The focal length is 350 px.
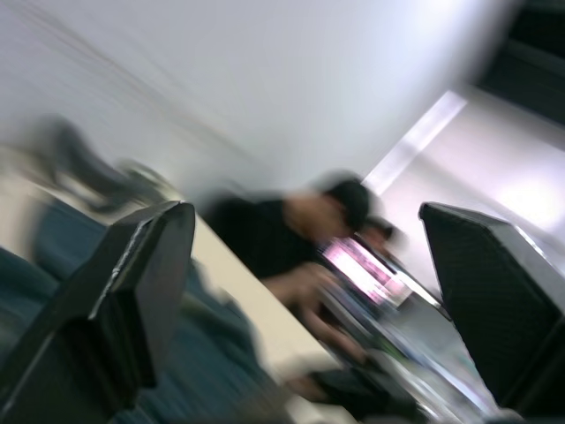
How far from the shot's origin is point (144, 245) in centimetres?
6.9

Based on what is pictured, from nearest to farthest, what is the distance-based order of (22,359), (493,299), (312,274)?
(22,359) → (493,299) → (312,274)

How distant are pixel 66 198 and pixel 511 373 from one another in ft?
1.882

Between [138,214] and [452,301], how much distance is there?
0.080 m

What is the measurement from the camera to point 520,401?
6.5 cm

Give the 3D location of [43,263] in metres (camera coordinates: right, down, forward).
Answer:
(-0.243, 0.054, 0.354)

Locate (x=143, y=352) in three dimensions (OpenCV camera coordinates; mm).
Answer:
(-27, 27, 67)

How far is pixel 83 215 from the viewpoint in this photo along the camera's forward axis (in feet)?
1.595

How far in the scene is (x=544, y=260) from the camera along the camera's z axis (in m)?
0.067

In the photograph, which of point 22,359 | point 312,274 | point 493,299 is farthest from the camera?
point 312,274

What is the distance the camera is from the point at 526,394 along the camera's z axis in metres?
0.065

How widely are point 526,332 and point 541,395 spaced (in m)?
0.012

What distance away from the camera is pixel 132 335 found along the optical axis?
0.213 feet

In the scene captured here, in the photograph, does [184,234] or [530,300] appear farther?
[184,234]

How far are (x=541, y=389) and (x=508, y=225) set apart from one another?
0.105ft

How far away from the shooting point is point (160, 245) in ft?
0.239

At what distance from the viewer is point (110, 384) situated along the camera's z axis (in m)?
0.065

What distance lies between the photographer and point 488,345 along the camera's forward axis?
7.3 centimetres

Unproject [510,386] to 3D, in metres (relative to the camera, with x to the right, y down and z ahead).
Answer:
(0.045, 0.034, 0.067)

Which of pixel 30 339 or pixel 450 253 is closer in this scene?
pixel 30 339

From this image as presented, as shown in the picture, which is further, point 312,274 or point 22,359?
point 312,274
